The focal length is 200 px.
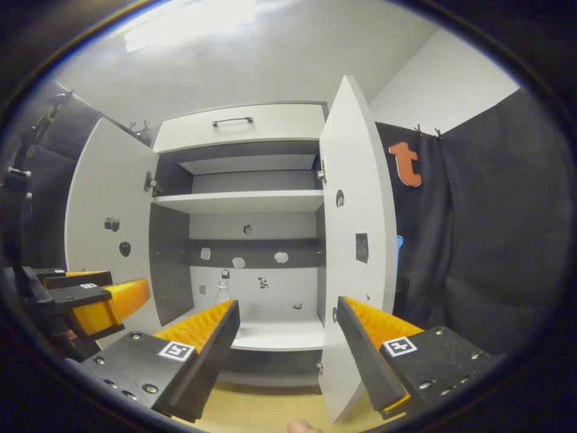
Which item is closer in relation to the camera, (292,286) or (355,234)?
(355,234)

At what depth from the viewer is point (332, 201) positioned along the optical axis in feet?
1.188

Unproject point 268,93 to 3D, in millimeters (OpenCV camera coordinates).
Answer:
(-155, -1167, 1290)

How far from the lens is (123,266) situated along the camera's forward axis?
0.870 ft

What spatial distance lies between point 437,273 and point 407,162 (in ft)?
2.051

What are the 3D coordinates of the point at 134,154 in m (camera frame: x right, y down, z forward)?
(-0.328, -0.153, 0.293)

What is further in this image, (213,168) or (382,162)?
(213,168)

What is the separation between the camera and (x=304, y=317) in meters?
0.645

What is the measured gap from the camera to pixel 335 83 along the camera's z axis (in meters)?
1.159

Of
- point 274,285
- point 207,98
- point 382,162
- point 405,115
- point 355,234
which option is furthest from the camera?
point 207,98

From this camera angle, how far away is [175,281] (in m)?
0.496

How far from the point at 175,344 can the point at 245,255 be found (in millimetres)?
622

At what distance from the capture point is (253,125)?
1.384 feet

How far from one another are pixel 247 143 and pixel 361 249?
0.375 m

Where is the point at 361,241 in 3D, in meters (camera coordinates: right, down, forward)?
(0.096, 0.037, 0.236)

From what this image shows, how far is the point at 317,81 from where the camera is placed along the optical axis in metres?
1.152

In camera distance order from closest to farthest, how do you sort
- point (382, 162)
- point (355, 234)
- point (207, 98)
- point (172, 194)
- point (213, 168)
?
1. point (382, 162)
2. point (355, 234)
3. point (172, 194)
4. point (213, 168)
5. point (207, 98)

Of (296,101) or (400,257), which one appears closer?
(296,101)

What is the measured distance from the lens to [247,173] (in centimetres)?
65.7

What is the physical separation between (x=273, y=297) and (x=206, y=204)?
1.492ft

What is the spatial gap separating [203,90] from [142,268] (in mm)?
1555

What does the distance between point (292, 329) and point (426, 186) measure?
882 mm

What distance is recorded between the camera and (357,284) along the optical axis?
241 millimetres
